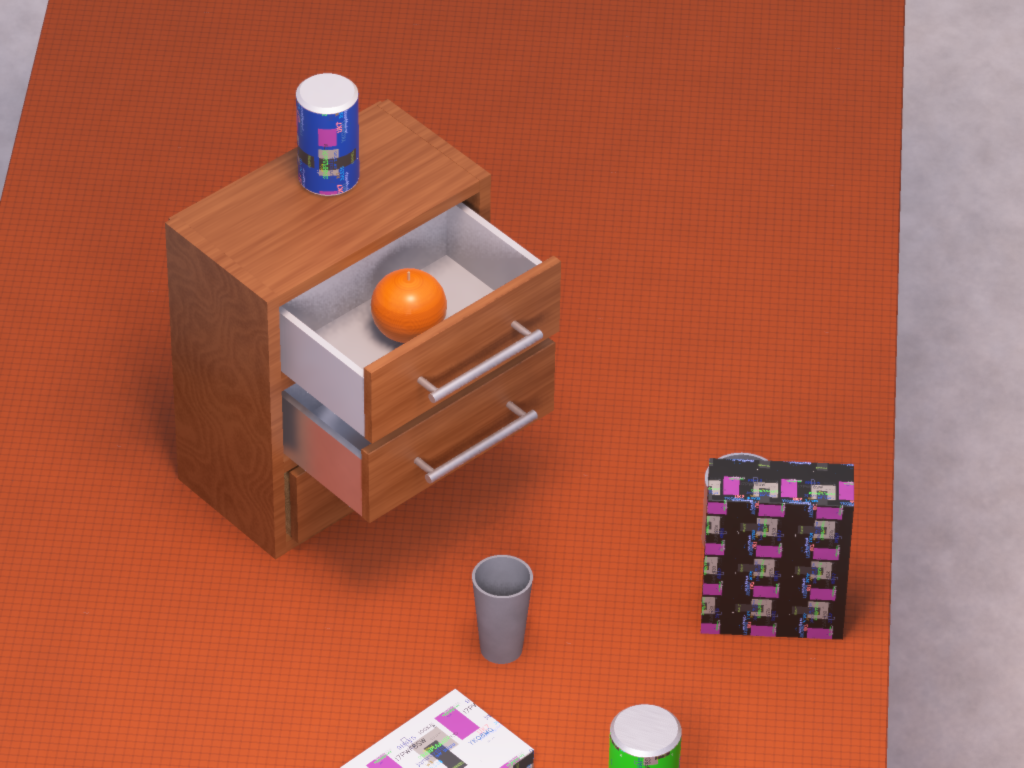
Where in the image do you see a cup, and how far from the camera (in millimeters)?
[502,606], 4978 millimeters

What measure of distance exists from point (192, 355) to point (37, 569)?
0.978ft

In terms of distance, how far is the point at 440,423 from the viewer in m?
5.002

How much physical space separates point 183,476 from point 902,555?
1247 millimetres

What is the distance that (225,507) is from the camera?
5.197 meters

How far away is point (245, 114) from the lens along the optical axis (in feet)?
18.783

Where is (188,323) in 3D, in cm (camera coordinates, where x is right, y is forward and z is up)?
(-35.0, 506.2, 6.5)

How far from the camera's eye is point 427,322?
16.385ft

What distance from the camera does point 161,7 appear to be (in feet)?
19.281

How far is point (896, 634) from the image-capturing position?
6.014 meters

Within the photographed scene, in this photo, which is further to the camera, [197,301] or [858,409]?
[858,409]

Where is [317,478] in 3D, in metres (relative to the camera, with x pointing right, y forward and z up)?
(-0.210, 5.056, -0.102)

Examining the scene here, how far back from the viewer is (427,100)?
18.861 ft

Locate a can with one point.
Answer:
(327, 134)

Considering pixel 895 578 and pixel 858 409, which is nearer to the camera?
pixel 858 409

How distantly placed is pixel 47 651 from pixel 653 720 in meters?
0.685

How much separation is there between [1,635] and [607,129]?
1.093 meters

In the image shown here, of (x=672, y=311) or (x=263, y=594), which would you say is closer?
(x=263, y=594)

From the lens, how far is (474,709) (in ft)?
16.246
